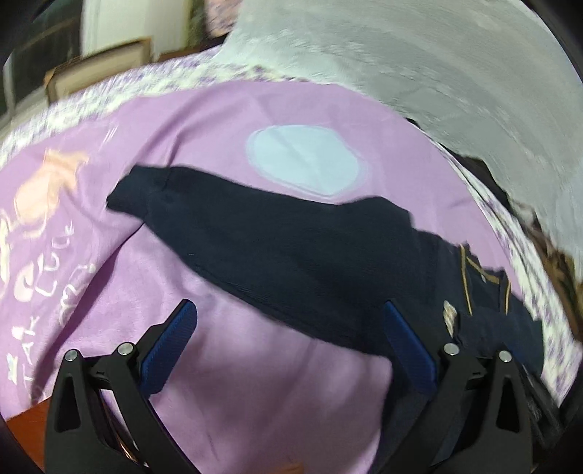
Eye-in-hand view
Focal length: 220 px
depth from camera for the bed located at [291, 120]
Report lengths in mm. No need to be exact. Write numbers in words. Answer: three hundred forty-five millimetres
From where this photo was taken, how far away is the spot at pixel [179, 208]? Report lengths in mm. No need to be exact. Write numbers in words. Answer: one hundred ninety-four millimetres
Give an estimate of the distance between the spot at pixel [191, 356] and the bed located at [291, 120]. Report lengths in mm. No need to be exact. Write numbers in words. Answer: three hundred sixty-two millimetres
